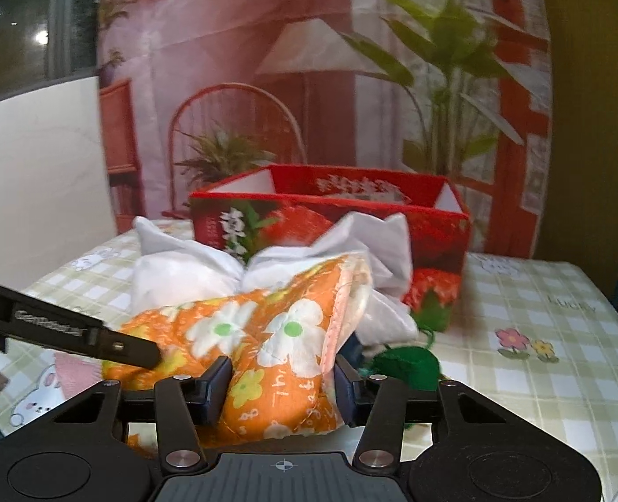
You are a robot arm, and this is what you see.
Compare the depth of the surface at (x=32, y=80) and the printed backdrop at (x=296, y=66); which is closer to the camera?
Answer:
the printed backdrop at (x=296, y=66)
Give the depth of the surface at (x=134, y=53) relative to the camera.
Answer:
around 76.1 centimetres
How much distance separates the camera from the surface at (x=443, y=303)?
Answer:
around 31.8 centimetres
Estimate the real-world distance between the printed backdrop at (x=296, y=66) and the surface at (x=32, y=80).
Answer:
around 113.1 centimetres
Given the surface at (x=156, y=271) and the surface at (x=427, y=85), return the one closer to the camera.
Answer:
the surface at (x=156, y=271)
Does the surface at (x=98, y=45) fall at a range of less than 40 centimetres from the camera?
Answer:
no
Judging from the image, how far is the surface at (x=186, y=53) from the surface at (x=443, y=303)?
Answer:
around 83.1 centimetres
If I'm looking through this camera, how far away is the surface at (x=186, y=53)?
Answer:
around 70.9 centimetres
